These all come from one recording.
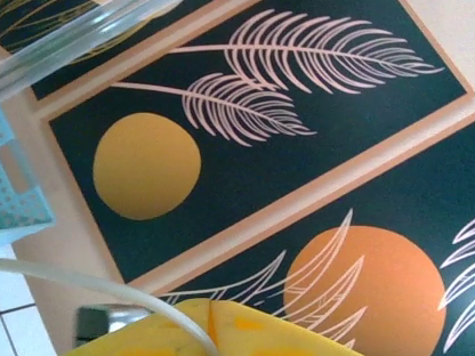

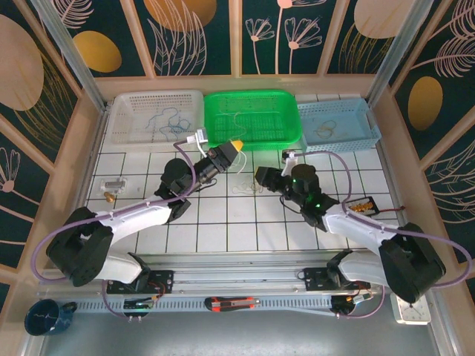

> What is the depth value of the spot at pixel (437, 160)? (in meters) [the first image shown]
0.706 m
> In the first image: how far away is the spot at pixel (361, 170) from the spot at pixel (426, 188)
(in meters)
0.097 m
